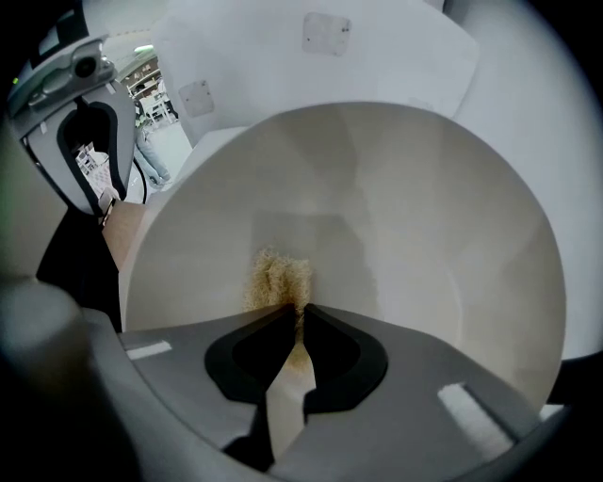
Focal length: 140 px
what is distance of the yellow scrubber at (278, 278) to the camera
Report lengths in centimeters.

11.7 cm

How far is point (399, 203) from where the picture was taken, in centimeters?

11.4 cm

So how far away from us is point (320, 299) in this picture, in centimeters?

11.5 cm

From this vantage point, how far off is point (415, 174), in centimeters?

10.1 cm

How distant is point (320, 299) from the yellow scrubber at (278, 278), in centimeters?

4.0 cm

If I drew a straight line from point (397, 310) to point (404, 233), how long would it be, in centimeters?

6.8 cm

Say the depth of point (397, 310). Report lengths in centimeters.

9.8 cm

